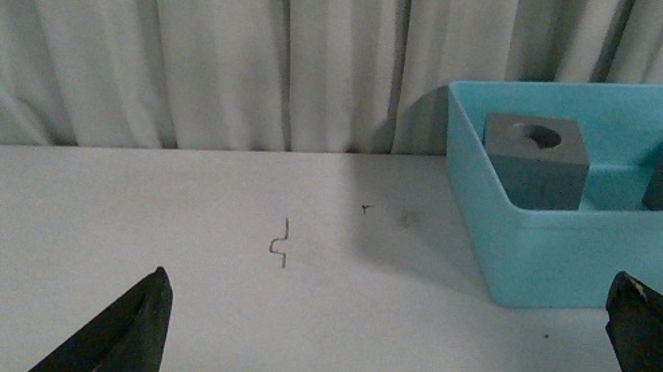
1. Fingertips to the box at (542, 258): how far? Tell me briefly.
Roughly 0.336 m.
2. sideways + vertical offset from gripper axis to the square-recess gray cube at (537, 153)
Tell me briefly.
Move the gripper 0.176 m right and 0.159 m down.
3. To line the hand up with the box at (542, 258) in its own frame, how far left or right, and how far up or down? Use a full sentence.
It's 0.150 m right and 0.190 m down in the gripper's frame.
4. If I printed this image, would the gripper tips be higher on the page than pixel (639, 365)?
Yes.
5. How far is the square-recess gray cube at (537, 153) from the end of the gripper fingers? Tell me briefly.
Distance is 0.413 m.
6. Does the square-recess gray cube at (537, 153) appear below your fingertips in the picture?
No.
